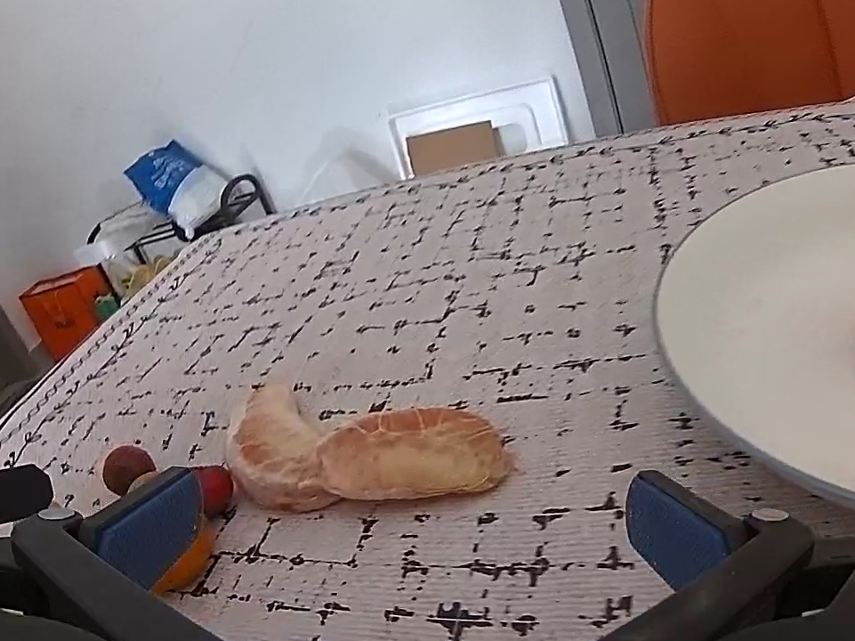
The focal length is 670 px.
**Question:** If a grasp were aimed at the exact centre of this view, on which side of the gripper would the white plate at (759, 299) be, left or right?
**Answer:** right

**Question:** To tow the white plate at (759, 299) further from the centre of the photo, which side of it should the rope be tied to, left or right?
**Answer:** right

